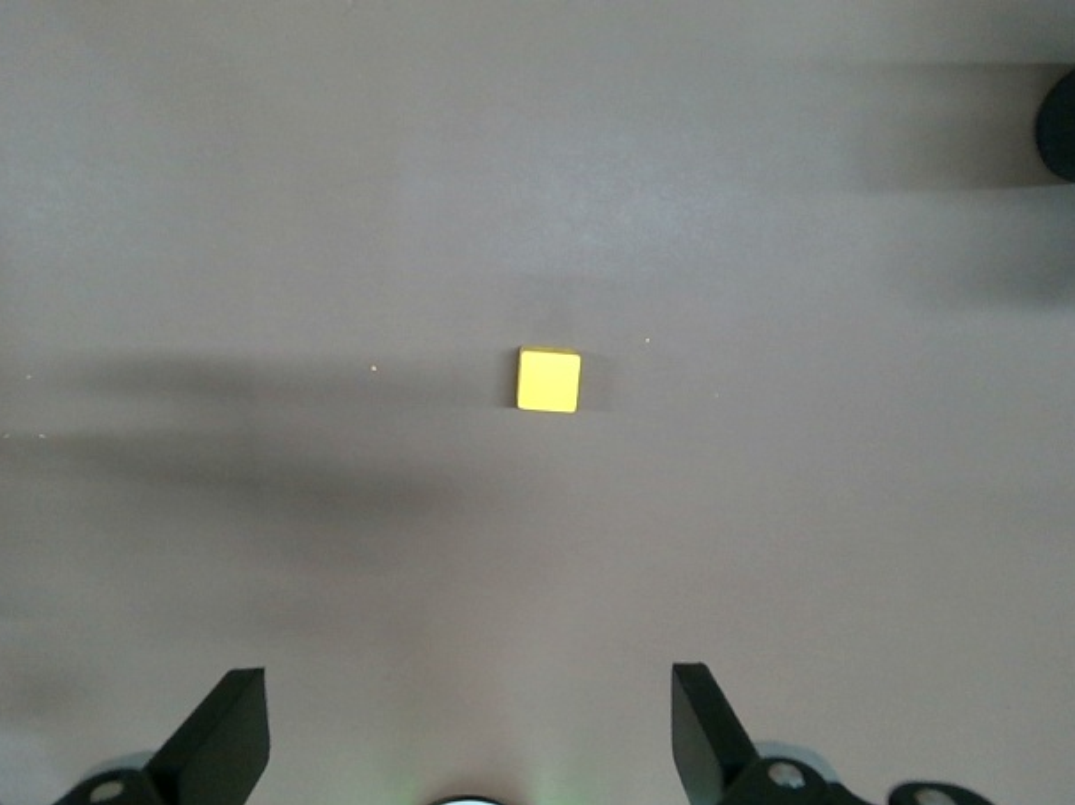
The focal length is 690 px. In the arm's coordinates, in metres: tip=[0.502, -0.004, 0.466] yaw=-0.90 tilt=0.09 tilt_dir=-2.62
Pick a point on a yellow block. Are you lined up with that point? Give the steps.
Yellow block: pixel (549, 373)
Going straight down, the gripper lands at: (504, 389)
Offset right in the image ≈ 0.039 m
Offset up in the image ≈ 0.020 m
Image right, in the arm's axes = (cos(yaw), sin(yaw)) = (cos(-0.90), sin(-0.90)) = (0.622, -0.783)
Image up, in the arm's axes = (-sin(yaw), cos(yaw)) = (0.783, 0.622)
Move = offset right × image right + offset up × image up = 0.039 × (0.622, -0.783) + 0.020 × (0.783, 0.622) = (0.040, -0.018) m
Target = tip + move = (0.502, -0.004) + (0.040, -0.018) = (0.542, -0.022) m
Distance to move = √(0.040² + (-0.018)²) = 0.044 m
Lined up (within 0.02 m)? 0.044 ≥ 0.02, so no
